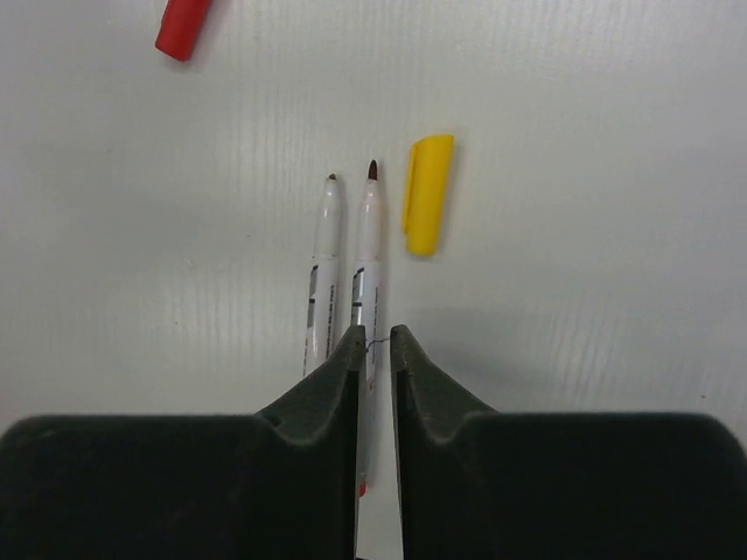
[request] Which of the yellow cap near (x=428, y=154) or the red cap near (x=182, y=20) would a wiper moving upward from the image's bottom border reach sooner?
[reply] the yellow cap
[request] Cropping in from just one edge, from which edge, bottom or top, would the yellow cap near (x=428, y=154) survive longer than the red cap near (x=182, y=20)?
[reply] top
[request] If a detector's box for the yellow cap near (x=428, y=154) landed squarely on the red cap near (x=182, y=20), is the box displaced to the right or left of where it belongs?
[reply] left
[request] Which side of the yellow cap near (x=428, y=154) is the inner side, facing the red cap near (x=182, y=20), in the image, right or left?
[reply] left
